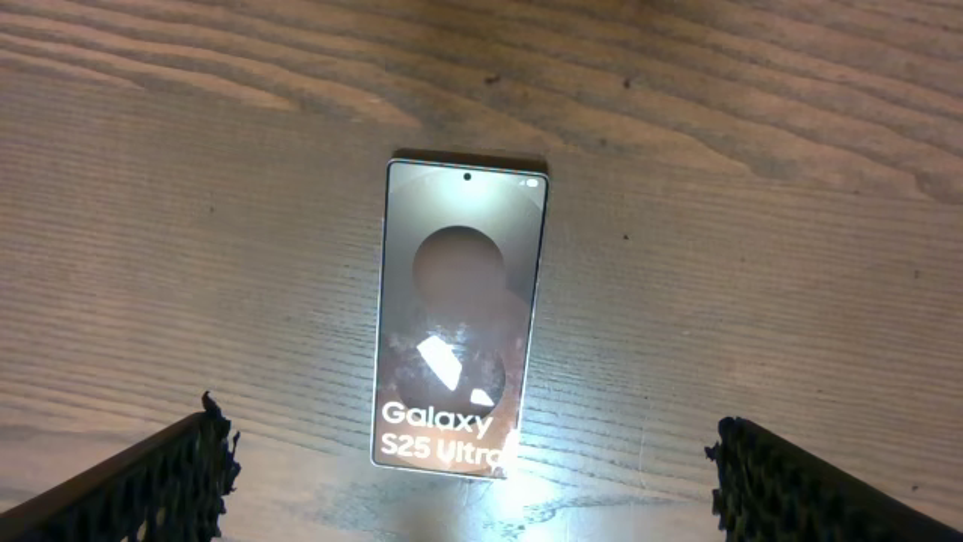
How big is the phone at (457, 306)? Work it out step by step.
True size ~ 16.5 cm
Endpoints: (444, 472), (470, 155)
Size in the image = sqrt((470 - 444)**2 + (472 - 155)**2) = 318 px
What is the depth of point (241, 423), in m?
0.267
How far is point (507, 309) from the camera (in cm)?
24.2
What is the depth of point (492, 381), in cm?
24.9
